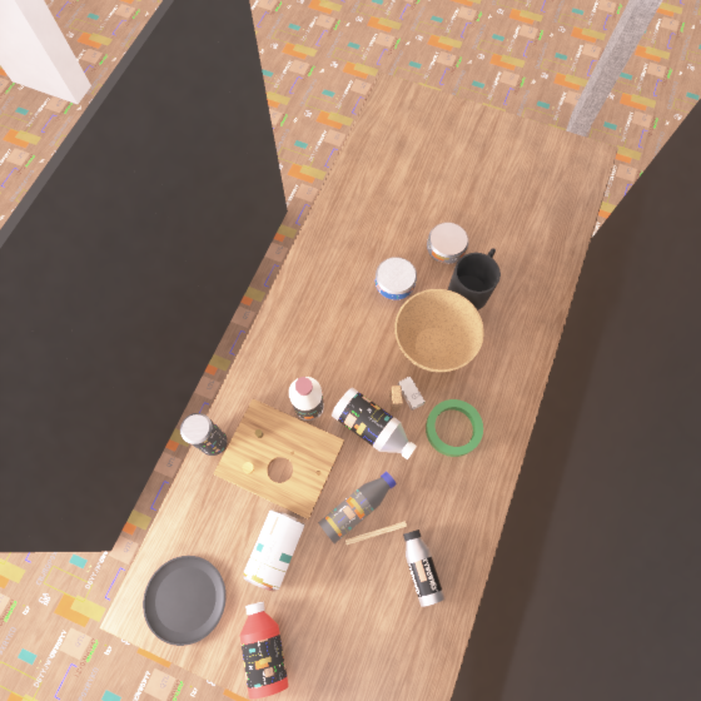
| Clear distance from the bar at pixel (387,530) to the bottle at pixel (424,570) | 0.4 inches |
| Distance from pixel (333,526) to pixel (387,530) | 4.0 inches |
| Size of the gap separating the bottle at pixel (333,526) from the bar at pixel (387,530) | 0.3 inches |
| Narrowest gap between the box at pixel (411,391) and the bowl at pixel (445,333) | 1.1 inches |
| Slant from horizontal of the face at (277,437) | 0 degrees |
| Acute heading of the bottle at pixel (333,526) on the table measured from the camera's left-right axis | 39 degrees |
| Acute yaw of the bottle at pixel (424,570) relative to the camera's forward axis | 17 degrees |
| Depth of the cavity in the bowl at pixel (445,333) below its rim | 3.4 inches |
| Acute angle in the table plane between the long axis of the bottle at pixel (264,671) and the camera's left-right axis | 77 degrees |
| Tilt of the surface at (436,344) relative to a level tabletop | 0 degrees |
